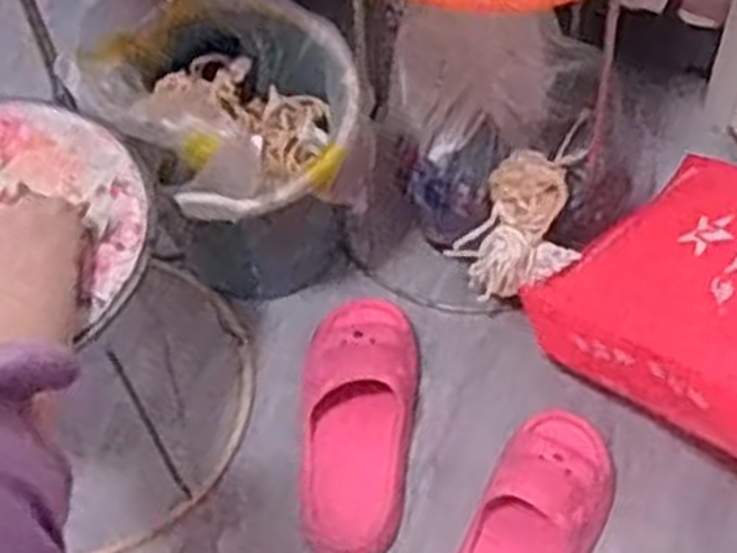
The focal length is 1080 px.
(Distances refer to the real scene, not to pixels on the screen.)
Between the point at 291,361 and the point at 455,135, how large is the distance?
0.968 ft

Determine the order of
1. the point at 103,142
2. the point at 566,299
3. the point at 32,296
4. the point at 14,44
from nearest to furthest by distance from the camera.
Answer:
the point at 32,296 < the point at 103,142 < the point at 566,299 < the point at 14,44

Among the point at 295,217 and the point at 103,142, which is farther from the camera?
the point at 295,217

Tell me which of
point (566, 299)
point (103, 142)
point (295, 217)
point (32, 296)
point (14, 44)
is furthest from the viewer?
point (14, 44)

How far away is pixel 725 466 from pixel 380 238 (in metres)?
0.441

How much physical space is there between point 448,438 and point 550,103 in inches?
16.68

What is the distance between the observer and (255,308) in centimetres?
117.8

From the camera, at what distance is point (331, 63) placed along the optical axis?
1.054 m

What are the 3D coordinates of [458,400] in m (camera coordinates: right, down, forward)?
(0.094, 0.129, 1.120)

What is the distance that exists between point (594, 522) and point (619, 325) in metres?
0.187

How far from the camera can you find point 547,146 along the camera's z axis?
1200 mm

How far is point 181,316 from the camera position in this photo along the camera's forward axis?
1.158m

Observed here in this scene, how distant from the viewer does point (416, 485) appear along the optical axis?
1075 millimetres

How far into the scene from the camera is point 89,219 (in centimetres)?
91.5

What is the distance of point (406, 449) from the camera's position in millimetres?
1090

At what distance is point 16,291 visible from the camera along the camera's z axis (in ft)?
2.742

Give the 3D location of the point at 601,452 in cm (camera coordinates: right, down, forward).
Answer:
(22.6, 17.1, 103.2)

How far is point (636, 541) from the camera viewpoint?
1.019 meters

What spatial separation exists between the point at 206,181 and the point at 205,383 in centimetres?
24.2

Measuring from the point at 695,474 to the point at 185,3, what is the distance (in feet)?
2.298

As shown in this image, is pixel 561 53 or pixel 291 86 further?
pixel 561 53

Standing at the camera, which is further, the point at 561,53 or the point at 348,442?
the point at 561,53

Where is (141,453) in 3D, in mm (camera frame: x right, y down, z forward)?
(-230, 181, 1141)
